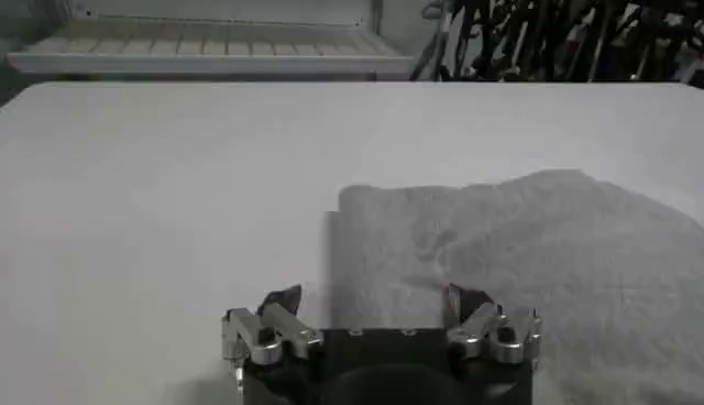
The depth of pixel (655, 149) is 47.5 centimetres.
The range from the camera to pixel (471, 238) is 28.6 centimetres.
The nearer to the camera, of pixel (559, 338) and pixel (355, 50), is pixel (559, 338).
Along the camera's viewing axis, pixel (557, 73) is 145.4 centimetres out.
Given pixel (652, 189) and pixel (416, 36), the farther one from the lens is pixel (416, 36).
